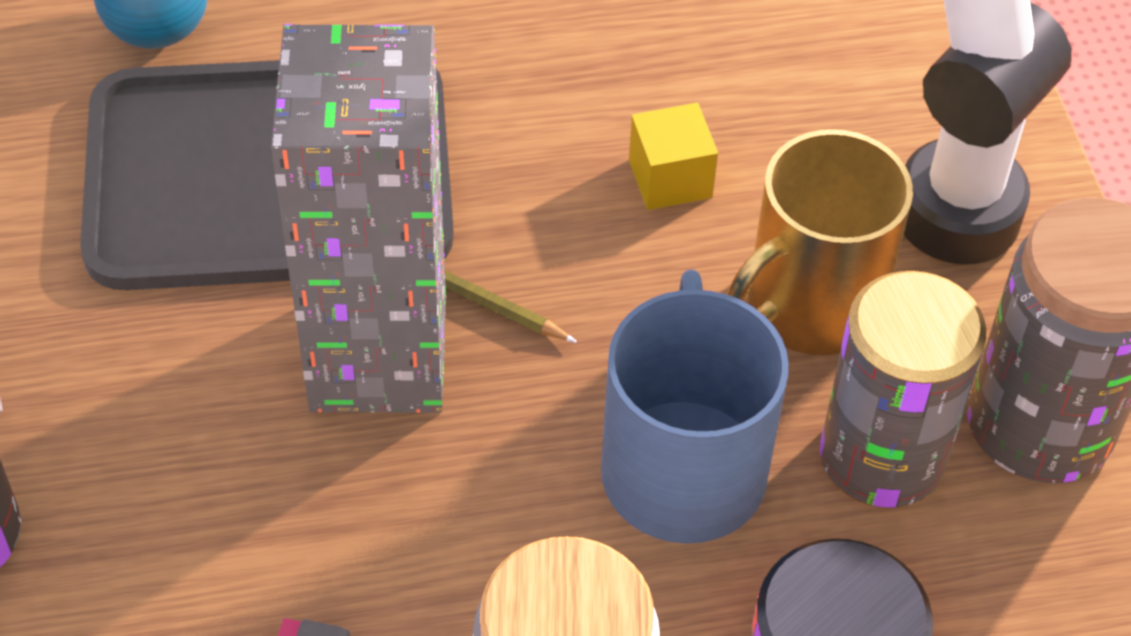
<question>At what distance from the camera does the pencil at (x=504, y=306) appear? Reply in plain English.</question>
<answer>Its depth is about 111.4 cm.</answer>
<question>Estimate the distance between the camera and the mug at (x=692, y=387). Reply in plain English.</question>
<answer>107.4 cm, roughly.</answer>
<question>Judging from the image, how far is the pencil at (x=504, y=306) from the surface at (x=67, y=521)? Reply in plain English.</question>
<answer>Approximately 25.7 cm.</answer>
